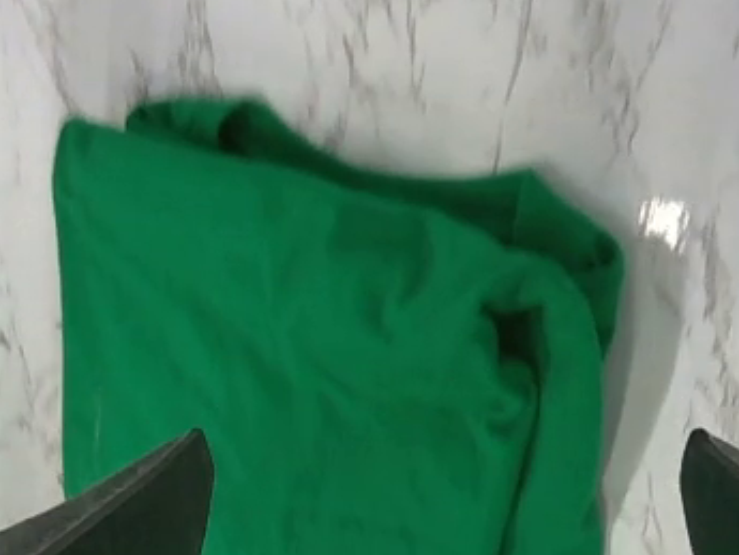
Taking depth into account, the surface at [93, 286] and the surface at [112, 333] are 2.2 cm apart.
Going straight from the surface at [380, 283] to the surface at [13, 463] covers 34.0 cm.
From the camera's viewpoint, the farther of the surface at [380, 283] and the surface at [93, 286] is the surface at [93, 286].
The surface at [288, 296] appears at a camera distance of 29.1 cm.
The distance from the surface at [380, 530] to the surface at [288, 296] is 8.7 cm.
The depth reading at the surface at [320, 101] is 31.9 cm.
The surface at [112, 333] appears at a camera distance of 37.1 cm.
